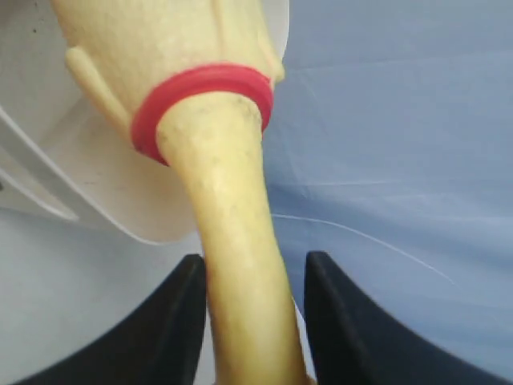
The estimated depth of the rubber chicken from the camera is 115 millimetres.
The left-right offset of the rubber chicken with respect to the end effector is 21 millimetres to the left.
On the wrist cam picture, the rubber chicken is away from where the fingers aim, vertically, by 59 millimetres up.
